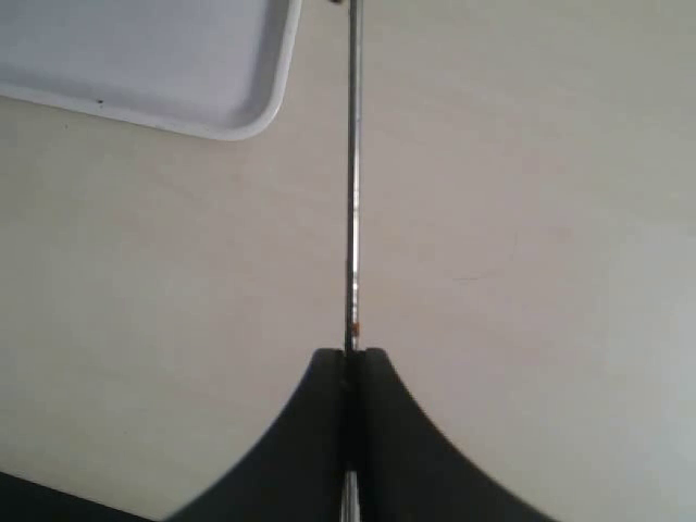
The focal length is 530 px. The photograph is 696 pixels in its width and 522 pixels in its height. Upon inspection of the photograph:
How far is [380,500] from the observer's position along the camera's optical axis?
0.217ft

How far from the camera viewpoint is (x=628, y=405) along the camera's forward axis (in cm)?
31.8

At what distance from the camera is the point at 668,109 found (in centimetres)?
30.8

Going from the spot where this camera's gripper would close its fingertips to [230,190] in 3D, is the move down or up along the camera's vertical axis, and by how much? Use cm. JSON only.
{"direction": "up", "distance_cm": 6.1}

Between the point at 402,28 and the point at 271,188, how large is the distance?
116 millimetres

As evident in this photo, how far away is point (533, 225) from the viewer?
12.23 inches

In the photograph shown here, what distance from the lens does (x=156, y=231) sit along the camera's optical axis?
30.7 centimetres

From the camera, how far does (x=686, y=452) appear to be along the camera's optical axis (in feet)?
1.051

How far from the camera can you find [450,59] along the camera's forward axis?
0.998ft

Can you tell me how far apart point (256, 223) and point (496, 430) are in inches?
7.30

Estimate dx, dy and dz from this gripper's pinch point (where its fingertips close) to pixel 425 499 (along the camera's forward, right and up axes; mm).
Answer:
(-55, 8, 3)

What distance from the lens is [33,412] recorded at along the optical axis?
1.022 feet

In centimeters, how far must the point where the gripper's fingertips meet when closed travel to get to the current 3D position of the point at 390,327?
19.5

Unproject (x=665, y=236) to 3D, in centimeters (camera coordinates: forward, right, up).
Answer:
(31.3, 18.4, 0.2)

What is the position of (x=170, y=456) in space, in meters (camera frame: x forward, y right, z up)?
(0.314, -0.102, -0.126)

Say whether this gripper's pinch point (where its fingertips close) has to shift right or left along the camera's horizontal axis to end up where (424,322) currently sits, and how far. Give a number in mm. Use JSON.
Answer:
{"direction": "right", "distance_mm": 44}

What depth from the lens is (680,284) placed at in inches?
12.38

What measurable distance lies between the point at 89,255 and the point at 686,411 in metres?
0.359

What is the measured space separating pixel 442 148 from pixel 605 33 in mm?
111

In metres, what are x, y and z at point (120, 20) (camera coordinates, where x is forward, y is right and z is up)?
(0.298, -0.124, 0.121)

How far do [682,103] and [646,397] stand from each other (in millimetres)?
171

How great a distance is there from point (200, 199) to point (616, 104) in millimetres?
242
